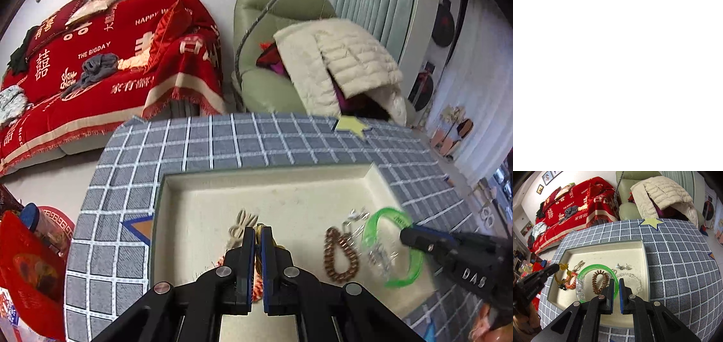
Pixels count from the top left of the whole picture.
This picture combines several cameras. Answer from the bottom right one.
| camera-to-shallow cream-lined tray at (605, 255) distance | 25 centimeters |
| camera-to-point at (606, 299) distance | 8 centimeters |
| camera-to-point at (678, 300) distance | 13 centimeters |
